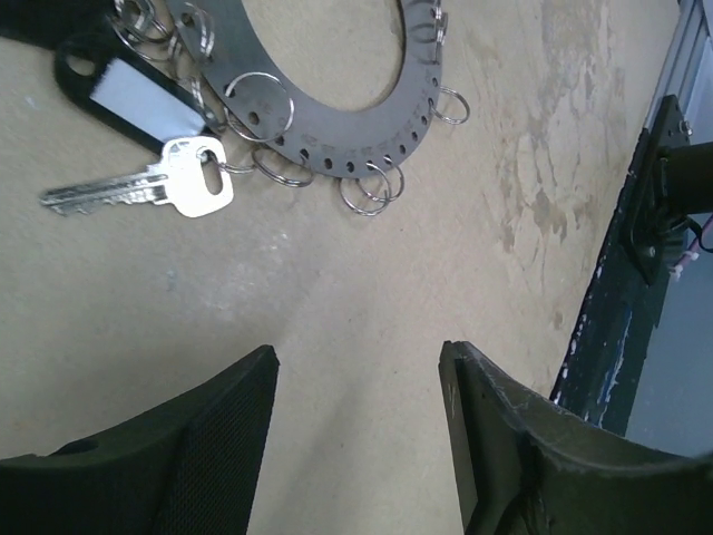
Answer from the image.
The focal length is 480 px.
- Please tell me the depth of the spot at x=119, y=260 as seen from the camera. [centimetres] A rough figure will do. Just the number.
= 15
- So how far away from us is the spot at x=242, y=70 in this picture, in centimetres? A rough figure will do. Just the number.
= 17
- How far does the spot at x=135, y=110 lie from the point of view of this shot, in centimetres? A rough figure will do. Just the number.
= 15
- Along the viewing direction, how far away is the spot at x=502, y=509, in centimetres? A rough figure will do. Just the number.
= 7
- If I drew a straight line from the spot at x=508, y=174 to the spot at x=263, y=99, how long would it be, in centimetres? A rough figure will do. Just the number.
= 16
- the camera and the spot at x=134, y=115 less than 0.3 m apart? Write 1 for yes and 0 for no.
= 1
